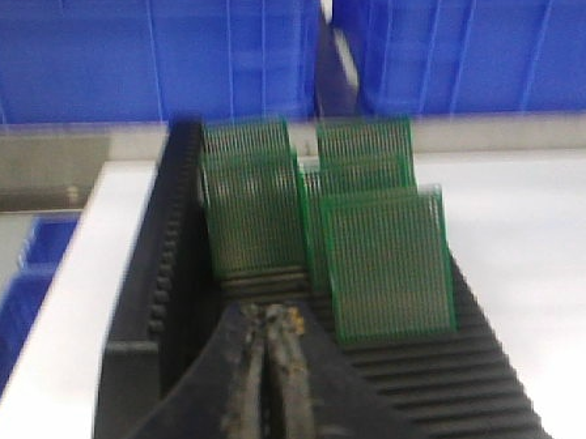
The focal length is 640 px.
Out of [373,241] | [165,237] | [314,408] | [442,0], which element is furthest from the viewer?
[442,0]

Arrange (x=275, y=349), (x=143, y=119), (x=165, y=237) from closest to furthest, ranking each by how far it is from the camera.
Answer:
(x=275, y=349)
(x=165, y=237)
(x=143, y=119)

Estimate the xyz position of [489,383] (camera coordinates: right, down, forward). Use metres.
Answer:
(0.089, 0.074, 0.300)

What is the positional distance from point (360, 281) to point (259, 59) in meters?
0.282

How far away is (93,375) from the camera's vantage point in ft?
1.143

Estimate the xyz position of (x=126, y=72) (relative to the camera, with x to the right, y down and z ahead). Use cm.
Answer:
(-14.4, -12.7, 54.4)

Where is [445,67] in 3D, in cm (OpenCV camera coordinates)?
(13.3, -13.4, 56.7)

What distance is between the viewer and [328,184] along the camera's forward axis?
1.204ft

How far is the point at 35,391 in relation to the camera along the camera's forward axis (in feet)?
1.107

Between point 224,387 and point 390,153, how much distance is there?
0.325 metres

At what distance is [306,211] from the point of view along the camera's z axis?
1.204 ft

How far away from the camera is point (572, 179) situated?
561 mm

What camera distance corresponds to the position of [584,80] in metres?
0.588

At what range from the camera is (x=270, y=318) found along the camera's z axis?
0.390 feet

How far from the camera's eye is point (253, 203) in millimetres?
385

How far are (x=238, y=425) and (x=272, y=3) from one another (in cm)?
47.8

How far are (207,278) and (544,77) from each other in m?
0.378

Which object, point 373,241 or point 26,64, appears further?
point 26,64

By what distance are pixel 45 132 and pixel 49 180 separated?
50mm

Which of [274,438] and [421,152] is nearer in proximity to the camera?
[274,438]

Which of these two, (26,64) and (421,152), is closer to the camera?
(26,64)

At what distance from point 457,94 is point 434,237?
295 millimetres

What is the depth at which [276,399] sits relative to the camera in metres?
0.102
